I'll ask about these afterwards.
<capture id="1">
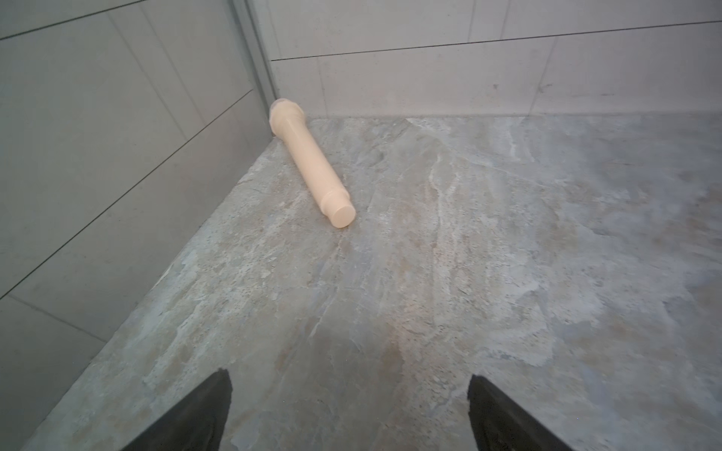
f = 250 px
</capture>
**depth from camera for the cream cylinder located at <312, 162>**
277 mm.

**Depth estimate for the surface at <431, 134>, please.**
331 mm.

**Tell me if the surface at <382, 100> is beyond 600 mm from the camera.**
No.

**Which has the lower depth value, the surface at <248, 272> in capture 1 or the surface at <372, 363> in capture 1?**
The surface at <372, 363> in capture 1.

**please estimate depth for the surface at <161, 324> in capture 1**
207 mm.

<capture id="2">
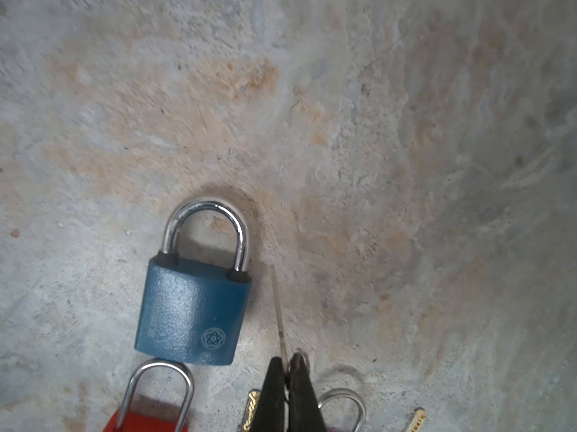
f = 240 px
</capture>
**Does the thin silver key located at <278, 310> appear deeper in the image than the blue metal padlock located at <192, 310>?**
Yes.

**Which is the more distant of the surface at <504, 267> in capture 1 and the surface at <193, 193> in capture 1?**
The surface at <193, 193> in capture 1.

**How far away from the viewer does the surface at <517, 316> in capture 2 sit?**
143 mm.

